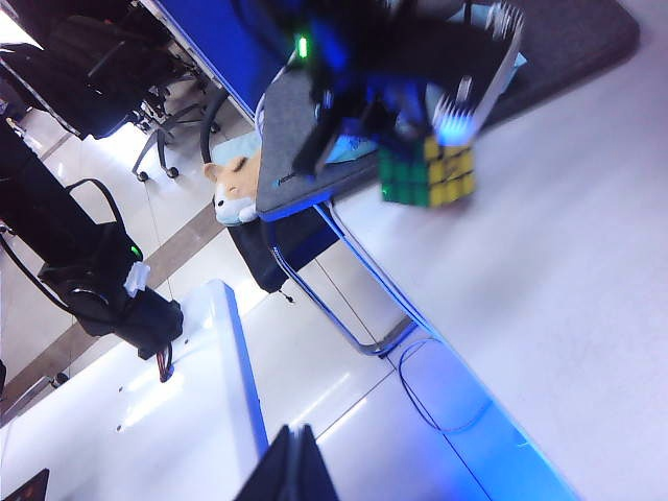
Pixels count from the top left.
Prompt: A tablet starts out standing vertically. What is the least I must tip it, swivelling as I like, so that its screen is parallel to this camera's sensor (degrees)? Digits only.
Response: 39

